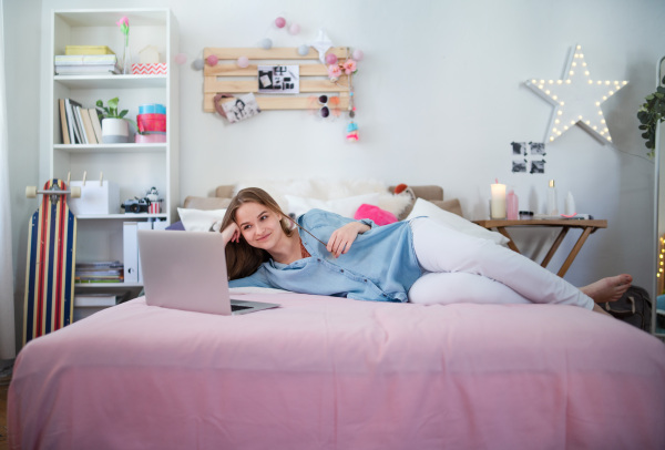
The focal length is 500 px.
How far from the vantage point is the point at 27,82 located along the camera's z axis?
3.04m

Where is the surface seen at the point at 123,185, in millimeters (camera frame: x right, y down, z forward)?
(-1321, -249, 3131)

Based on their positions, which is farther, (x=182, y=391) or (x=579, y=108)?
(x=579, y=108)

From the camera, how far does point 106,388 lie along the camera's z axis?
3.34 feet

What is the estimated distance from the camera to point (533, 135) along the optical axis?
3119 mm

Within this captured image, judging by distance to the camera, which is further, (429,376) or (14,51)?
(14,51)

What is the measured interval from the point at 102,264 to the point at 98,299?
203 millimetres

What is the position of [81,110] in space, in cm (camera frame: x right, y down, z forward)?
(-149, -68, 295)

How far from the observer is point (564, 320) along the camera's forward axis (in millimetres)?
1118

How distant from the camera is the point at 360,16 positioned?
122 inches

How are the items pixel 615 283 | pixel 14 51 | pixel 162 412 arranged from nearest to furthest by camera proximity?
pixel 162 412, pixel 615 283, pixel 14 51

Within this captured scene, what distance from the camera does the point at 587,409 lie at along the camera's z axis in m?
0.98

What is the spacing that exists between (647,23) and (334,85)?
79.4 inches

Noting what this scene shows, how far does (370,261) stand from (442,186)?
1.47 metres

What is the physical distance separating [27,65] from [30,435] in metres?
2.77

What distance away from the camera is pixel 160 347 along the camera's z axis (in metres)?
1.06

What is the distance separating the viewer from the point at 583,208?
10.3 ft

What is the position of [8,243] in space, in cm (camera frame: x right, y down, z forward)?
(-172, 10, 263)

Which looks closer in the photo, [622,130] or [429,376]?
[429,376]

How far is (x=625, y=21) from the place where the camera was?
3.13 m

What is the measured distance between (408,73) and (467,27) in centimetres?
47

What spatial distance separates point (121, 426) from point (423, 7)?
2.93m

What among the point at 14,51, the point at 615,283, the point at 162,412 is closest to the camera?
the point at 162,412
